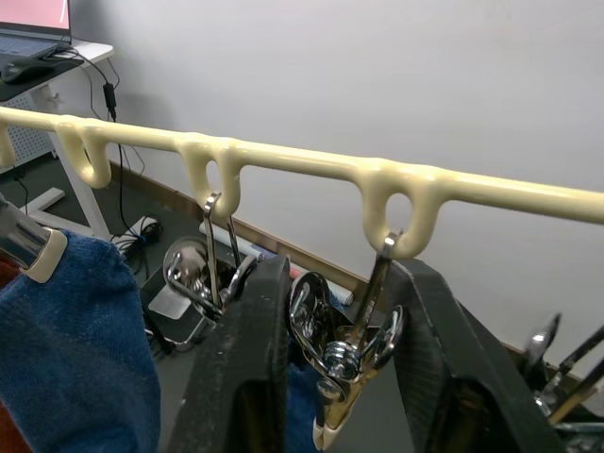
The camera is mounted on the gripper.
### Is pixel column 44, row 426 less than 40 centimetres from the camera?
yes

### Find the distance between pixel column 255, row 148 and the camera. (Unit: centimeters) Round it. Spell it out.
nine centimetres

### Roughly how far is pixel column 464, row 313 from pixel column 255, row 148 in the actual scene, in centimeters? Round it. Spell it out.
six centimetres

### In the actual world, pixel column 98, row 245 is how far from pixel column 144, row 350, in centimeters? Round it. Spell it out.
seven centimetres

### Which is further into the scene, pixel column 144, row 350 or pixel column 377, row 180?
pixel column 144, row 350

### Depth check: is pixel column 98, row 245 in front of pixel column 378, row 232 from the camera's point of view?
no

